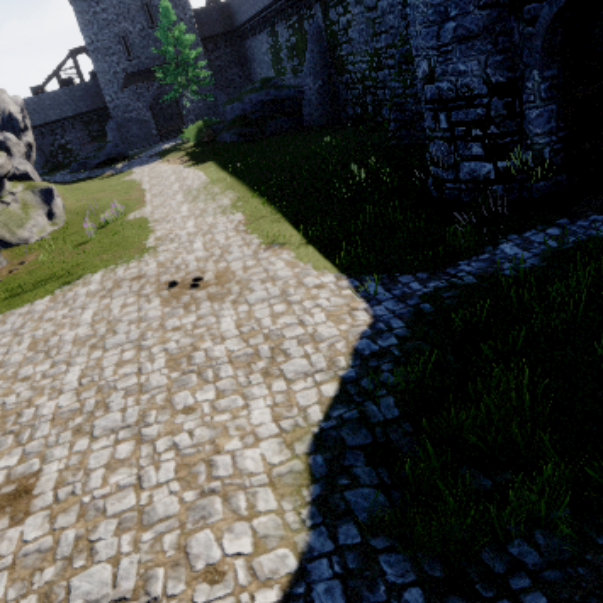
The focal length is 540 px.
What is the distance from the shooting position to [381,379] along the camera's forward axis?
728 centimetres

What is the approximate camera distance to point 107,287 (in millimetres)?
12960

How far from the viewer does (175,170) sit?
29121 millimetres

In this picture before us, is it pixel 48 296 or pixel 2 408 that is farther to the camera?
pixel 48 296

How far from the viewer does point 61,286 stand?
14011mm

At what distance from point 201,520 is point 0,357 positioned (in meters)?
7.19

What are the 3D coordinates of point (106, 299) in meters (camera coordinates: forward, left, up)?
(12.19, 4.51, 0.04)

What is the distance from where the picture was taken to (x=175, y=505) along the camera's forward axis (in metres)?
5.72

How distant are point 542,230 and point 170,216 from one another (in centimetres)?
1229

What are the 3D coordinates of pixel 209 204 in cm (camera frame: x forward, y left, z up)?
(1928, 334, 346)

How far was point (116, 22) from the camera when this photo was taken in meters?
47.0

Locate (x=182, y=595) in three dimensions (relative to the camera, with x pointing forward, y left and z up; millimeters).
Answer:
(4729, 1060, -2585)

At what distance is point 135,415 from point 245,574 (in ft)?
11.1

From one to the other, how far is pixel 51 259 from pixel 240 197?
660cm

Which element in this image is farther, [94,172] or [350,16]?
[94,172]

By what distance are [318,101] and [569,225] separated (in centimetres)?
2420

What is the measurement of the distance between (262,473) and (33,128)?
54.5m

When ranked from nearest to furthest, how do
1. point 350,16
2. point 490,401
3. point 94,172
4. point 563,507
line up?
1. point 563,507
2. point 490,401
3. point 350,16
4. point 94,172

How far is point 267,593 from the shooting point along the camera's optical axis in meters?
4.62

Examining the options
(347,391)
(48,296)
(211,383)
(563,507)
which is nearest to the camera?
(563,507)

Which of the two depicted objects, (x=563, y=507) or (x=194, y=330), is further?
(x=194, y=330)

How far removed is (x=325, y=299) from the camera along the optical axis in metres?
9.84

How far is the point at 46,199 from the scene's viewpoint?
21339 millimetres
